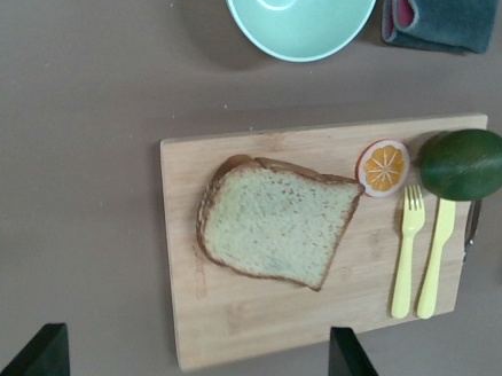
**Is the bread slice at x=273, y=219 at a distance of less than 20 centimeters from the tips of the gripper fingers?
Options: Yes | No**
No

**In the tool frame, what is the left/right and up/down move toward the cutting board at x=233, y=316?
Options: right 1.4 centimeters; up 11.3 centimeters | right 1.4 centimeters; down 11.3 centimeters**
right 1.4 centimeters; down 11.3 centimeters

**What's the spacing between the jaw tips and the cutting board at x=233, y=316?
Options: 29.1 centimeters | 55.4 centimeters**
29.1 centimeters

